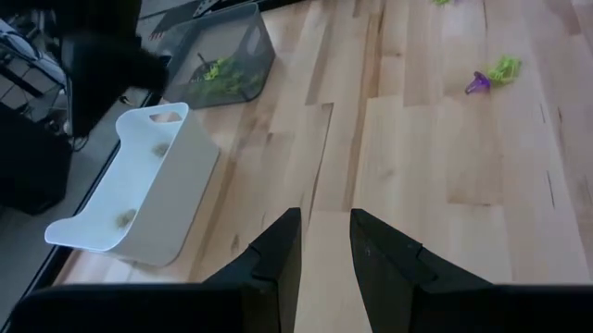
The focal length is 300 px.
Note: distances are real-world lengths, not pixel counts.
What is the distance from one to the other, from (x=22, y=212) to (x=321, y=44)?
8.960ft

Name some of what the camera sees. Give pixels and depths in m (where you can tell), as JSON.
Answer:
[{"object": "dark bin", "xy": [218, 55]}, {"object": "purple trinket", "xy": [477, 84], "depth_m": 0.325}]

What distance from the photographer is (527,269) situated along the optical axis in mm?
224

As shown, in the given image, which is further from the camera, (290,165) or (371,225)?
(290,165)

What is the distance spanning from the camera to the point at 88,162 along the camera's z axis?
2.311 metres

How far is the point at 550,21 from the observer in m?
0.336

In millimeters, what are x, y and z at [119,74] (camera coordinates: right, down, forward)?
(-123, -65, 203)

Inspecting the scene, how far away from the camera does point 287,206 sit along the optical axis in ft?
1.102

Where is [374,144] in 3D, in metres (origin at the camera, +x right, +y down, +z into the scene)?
(0.085, -0.028, 0.336)

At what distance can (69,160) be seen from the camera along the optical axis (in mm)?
2414

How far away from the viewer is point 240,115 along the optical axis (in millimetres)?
457

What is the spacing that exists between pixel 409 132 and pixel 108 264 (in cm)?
41.3

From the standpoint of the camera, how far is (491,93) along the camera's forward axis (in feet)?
1.033

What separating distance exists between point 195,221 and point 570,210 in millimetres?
374

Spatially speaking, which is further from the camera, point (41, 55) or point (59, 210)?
point (41, 55)

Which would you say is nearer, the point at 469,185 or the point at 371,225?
the point at 371,225

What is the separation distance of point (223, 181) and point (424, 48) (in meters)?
0.314

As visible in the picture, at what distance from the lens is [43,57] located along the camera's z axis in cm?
278.2
